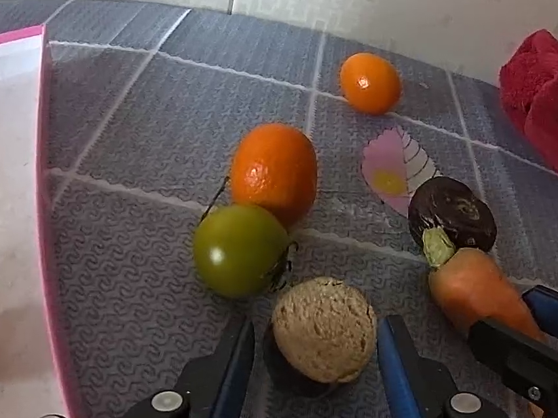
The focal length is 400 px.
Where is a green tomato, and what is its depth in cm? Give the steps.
Position in the image: (242, 251)
Endpoints: (192, 251), (288, 251)
Size in pixels = 288 - 192 = 96 px
True size: about 3.3 cm
Depth = focal length * true size / size in pixels = 400 * 3.3 / 96 = 13.8 cm
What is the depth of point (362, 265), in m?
0.169
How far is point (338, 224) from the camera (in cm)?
18.0
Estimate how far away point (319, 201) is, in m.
0.185
